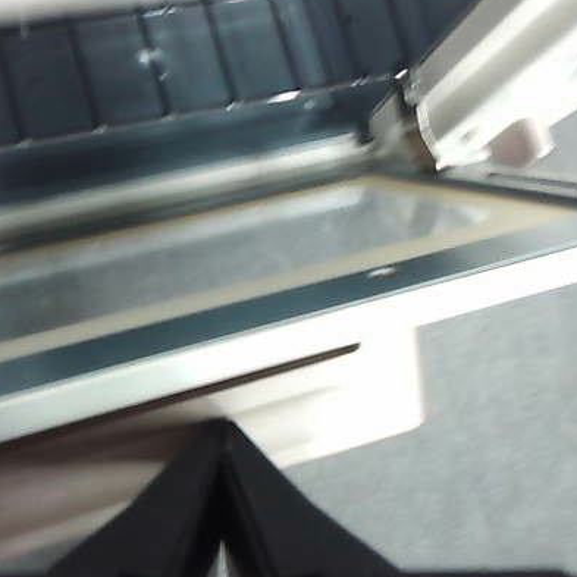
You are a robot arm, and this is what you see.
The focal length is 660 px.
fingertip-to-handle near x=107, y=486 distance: 31 millimeters
